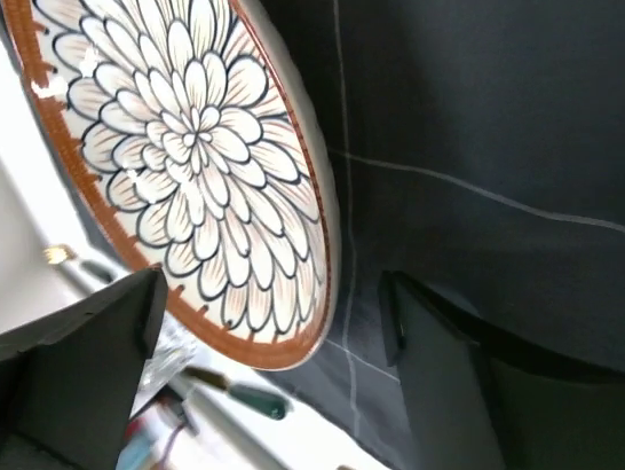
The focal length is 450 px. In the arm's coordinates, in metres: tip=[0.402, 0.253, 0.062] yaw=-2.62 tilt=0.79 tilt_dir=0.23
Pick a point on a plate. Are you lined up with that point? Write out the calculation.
Plate: at (175, 109)
Where the gripper would land if lowered straight down: (313, 248)
Offset right in the image ≈ -0.090 m
Offset up in the image ≈ 0.023 m
Image right, in the arm's axes = (cos(yaw), sin(yaw)) = (cos(-2.62), sin(-2.62)) = (-0.867, -0.498)
Image up, in the arm's axes = (-sin(yaw), cos(yaw)) = (0.498, -0.867)
Move = offset right × image right + offset up × image up = -0.090 × (-0.867, -0.498) + 0.023 × (0.498, -0.867) = (0.089, 0.025) m
New position = tip + move = (0.402, 0.253) + (0.089, 0.025) = (0.491, 0.278) m
Length of the move = √(0.089² + 0.025²) = 0.092 m
Lined up (within 0.02 m)? 0.092 ≥ 0.02, so no
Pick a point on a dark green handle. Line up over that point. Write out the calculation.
Dark green handle: at (271, 405)
Where the gripper would land if lowered straight down: (313, 248)
Offset right in the image ≈ -0.047 m
Offset up in the image ≈ -0.189 m
Image right, in the arm's axes = (cos(yaw), sin(yaw)) = (cos(-2.62), sin(-2.62)) = (-0.867, -0.498)
Image up, in the arm's axes = (-sin(yaw), cos(yaw)) = (0.498, -0.867)
Move = offset right × image right + offset up × image up = -0.047 × (-0.867, -0.498) + (-0.189) × (0.498, -0.867) = (-0.053, 0.187) m
New position = tip + move = (0.402, 0.253) + (-0.053, 0.187) = (0.349, 0.440) m
Length of the move = √((-0.053)² + 0.187²) = 0.194 m
Lined up before moving (within 0.02 m)? 0.194 ≥ 0.02, so no
